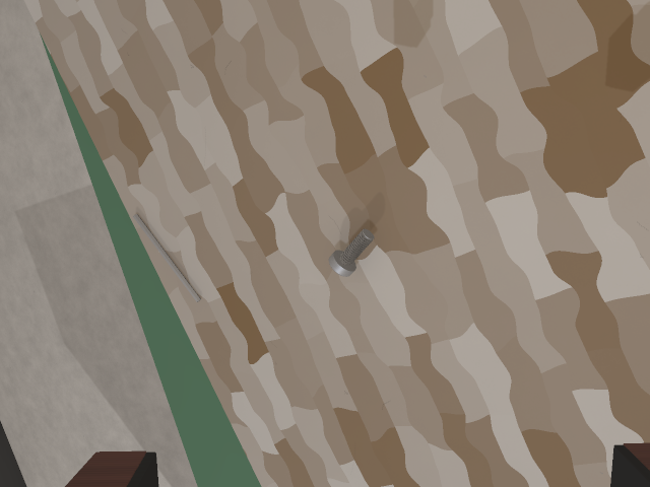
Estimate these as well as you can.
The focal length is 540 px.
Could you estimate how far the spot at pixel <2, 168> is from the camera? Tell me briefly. Depth: 64.6 in.
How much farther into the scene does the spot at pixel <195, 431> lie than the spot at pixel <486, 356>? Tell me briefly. The gap is 4.8 in.
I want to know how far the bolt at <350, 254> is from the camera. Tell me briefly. Approximately 11.2 in.
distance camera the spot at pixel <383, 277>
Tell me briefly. Depth: 11.5 in.
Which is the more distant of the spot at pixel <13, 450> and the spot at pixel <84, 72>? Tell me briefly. The spot at pixel <13, 450> is the farther one.
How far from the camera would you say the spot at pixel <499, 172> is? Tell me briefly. Maybe 9.8 in.
